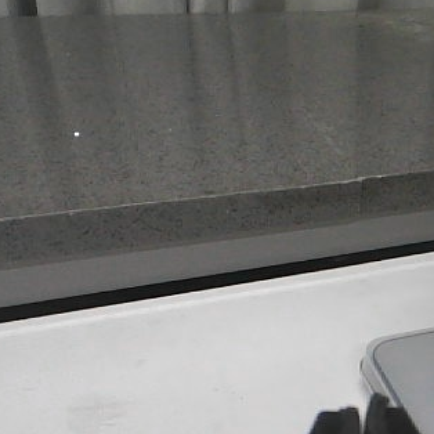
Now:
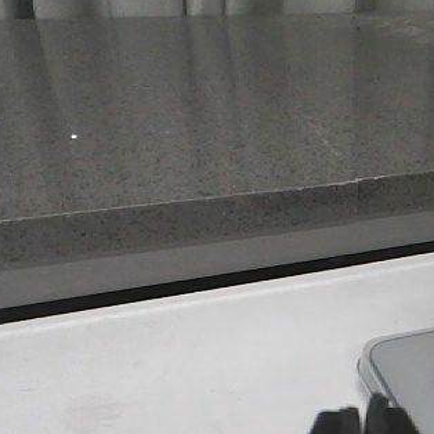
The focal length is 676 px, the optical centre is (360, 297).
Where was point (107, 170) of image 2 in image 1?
[109, 168]
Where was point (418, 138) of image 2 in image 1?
[421, 137]
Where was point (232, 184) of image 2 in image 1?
[235, 182]
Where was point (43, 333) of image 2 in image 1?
[45, 332]
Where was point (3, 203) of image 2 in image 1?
[5, 201]
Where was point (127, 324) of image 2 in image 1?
[130, 322]
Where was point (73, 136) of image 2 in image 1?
[76, 133]
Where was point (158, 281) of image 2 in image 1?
[160, 279]
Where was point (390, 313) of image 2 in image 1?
[393, 312]
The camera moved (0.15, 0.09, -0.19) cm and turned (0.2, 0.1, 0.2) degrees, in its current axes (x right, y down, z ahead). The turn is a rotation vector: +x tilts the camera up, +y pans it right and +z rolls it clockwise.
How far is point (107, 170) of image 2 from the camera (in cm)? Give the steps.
In image 1: (109, 168)
Lens distortion: small
Corrected for the turn = (109, 168) rotated by (-0.2, -0.1, -0.2) degrees = (107, 171)
Disparity in y = 171 − 170 = 1 px, too small to triangulate
Estimated depth ≈ 59.3 cm
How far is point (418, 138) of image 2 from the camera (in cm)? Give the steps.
In image 1: (421, 137)
Lens distortion: small
Corrected for the turn = (421, 137) rotated by (-0.2, -0.1, -0.2) degrees = (419, 139)
Disparity in x = 419 − 418 = 1 px, too small to triangulate
Estimated depth ≈ 69.9 cm
